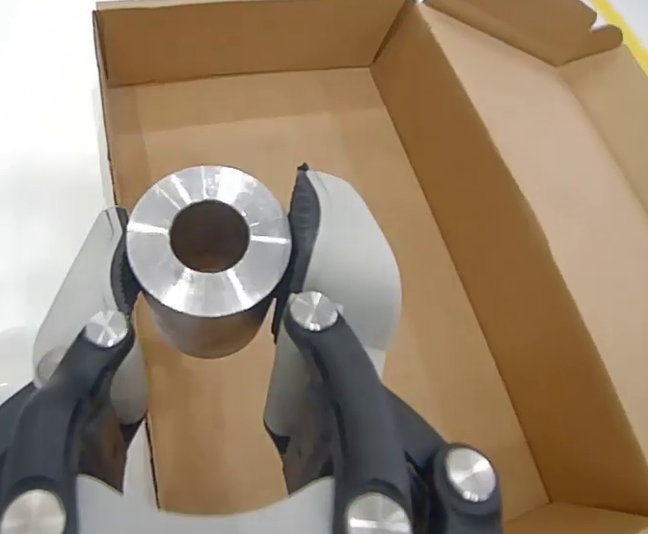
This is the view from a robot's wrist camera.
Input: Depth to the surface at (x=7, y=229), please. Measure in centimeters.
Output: Depth: 23.7 centimeters.
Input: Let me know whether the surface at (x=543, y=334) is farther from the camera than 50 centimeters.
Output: No
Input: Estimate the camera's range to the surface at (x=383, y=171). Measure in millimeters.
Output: I'd estimate 325 millimeters.
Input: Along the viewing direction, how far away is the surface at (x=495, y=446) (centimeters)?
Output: Around 28.3 centimeters.
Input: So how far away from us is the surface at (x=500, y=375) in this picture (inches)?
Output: That's 11.7 inches.
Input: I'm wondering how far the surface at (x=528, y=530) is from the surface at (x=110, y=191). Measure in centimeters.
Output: About 28.6 centimeters, straight-line.
